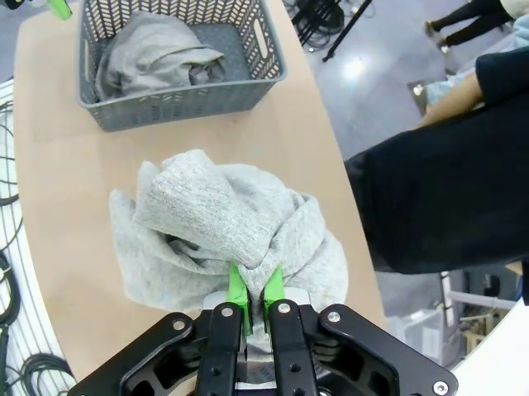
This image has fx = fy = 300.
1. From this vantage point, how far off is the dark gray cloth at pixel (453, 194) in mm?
466
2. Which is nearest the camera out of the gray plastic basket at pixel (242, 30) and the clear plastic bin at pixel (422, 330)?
gray plastic basket
